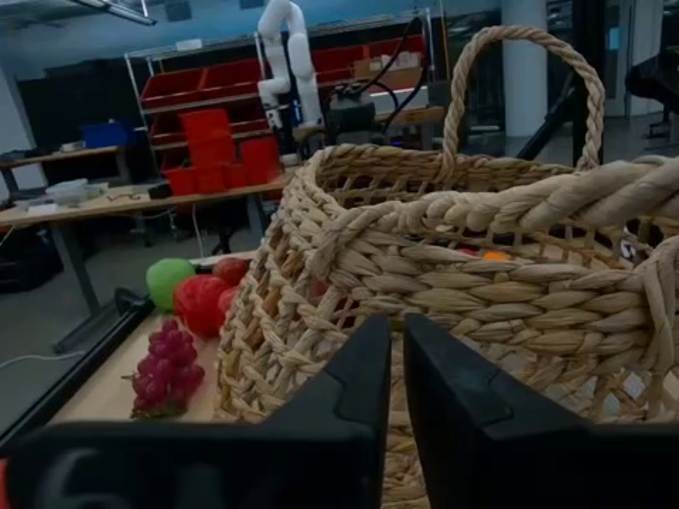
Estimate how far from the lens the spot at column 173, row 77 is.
Maybe 429.6 centimeters.
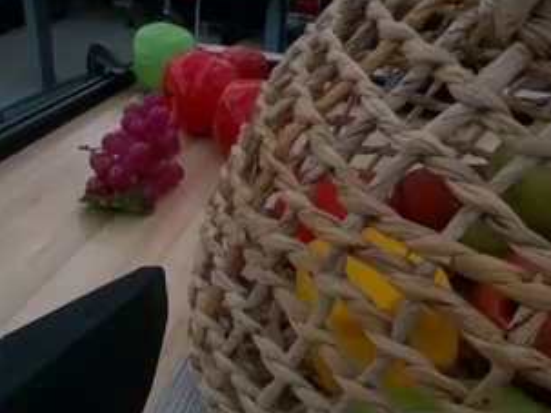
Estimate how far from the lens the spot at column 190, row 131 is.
Maybe 57.7 centimeters.
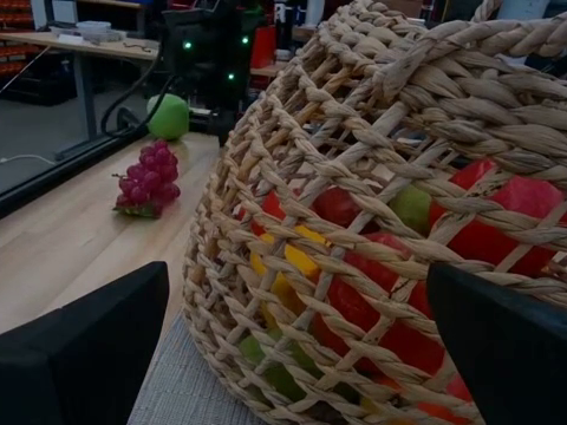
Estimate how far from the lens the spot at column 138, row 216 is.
Maybe 43.3 centimeters.
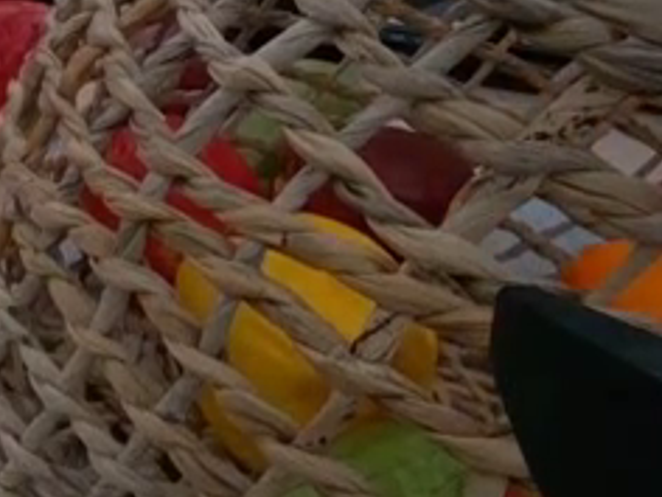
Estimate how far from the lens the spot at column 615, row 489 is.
Maybe 9.6 centimeters.
